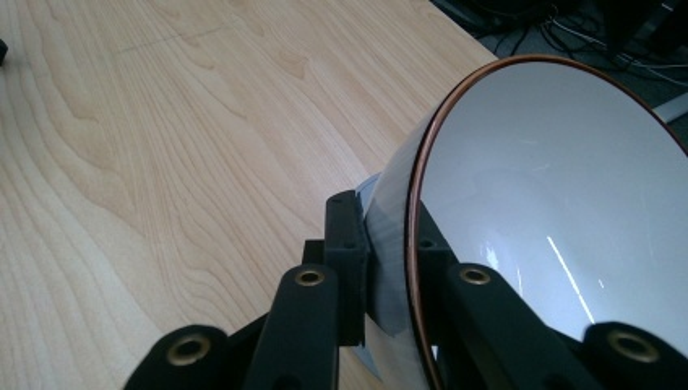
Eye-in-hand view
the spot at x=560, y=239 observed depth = 158 mm
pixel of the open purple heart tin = open purple heart tin not visible
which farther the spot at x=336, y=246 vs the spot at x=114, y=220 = the spot at x=114, y=220
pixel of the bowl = x=554, y=181
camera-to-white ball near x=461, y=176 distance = can't see any white ball
